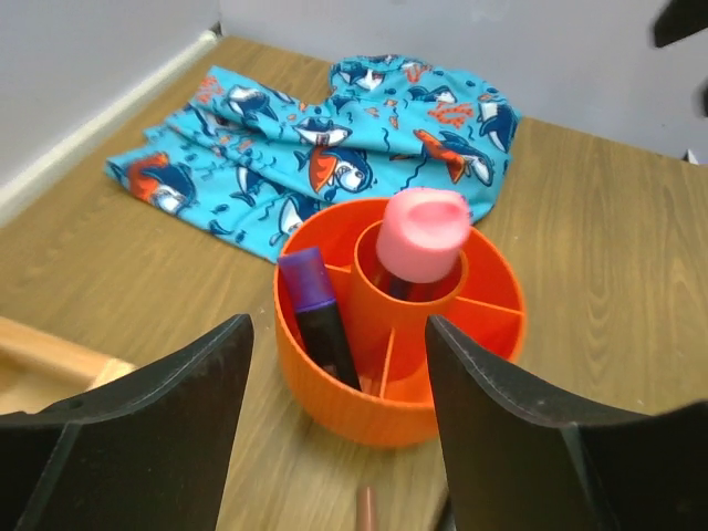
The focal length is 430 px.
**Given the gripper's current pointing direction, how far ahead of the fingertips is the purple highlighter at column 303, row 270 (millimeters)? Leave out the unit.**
74

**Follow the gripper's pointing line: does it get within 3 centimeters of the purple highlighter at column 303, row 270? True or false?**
false

